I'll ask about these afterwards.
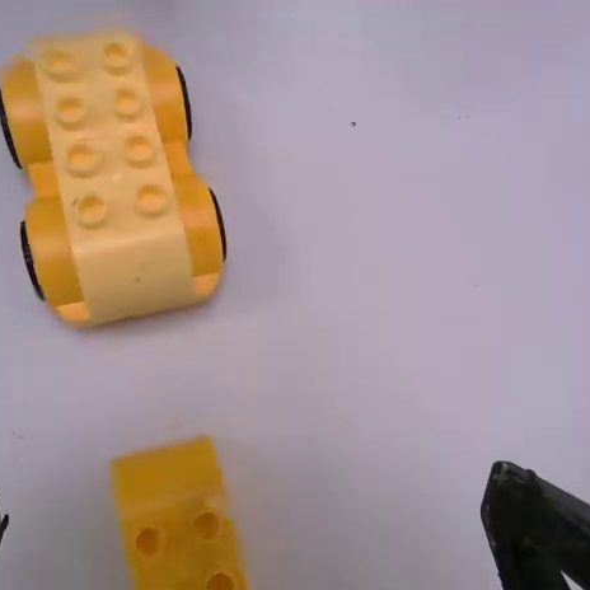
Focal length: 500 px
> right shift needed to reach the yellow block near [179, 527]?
Nope.
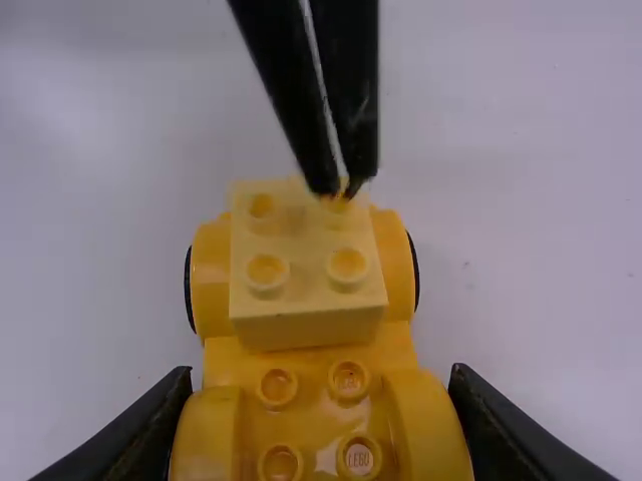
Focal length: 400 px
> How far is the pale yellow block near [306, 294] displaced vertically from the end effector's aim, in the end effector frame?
Up by 1.1 inches.
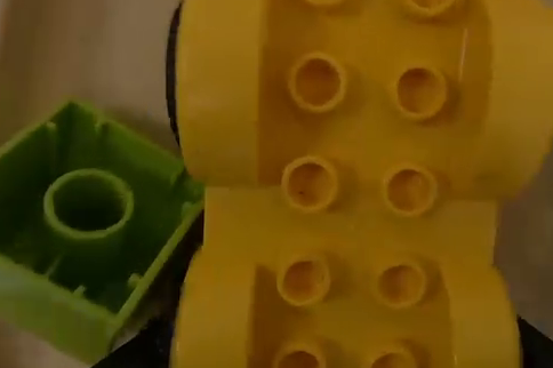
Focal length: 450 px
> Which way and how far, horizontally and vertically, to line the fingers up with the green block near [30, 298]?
Left by 2.0 inches, up by 0.9 inches.
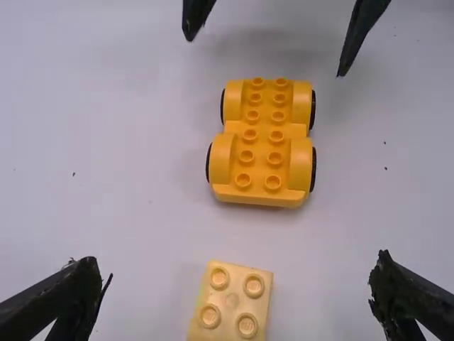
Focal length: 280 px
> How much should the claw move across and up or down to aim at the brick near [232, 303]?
Left by 0.0 inches, down by 1.3 inches.
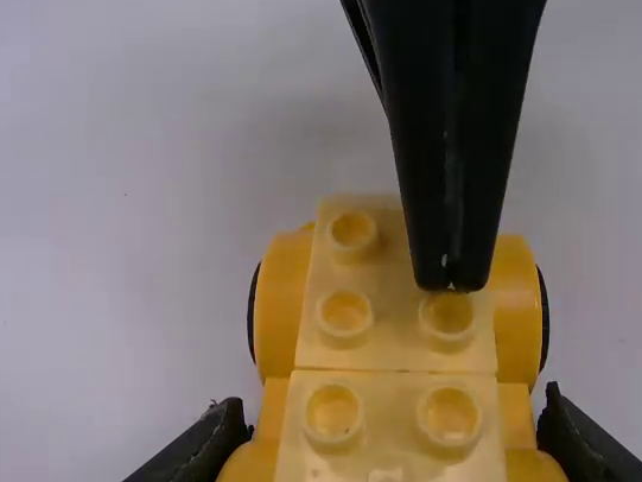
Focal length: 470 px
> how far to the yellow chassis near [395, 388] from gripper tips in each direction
Right by 0.1 inches, up by 1.0 inches, back by 0.7 inches.
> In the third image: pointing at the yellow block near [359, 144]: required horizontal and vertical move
Right by 0.1 inches, up by 1.9 inches.
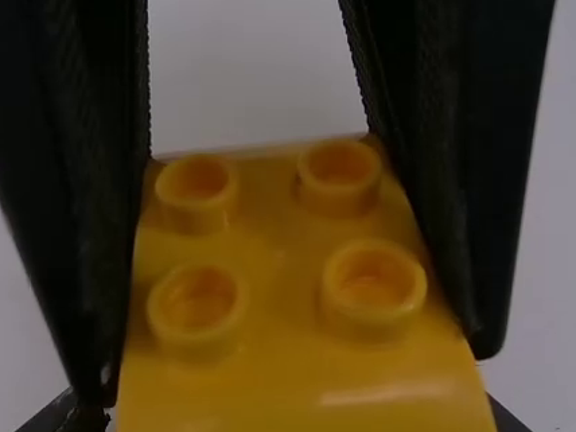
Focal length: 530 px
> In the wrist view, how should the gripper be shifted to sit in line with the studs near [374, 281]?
Right by 0.5 inches, up by 1.6 inches.
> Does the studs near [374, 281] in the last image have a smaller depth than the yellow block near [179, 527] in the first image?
Yep.
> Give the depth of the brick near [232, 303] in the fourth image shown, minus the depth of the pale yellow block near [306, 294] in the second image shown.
1.6 inches.
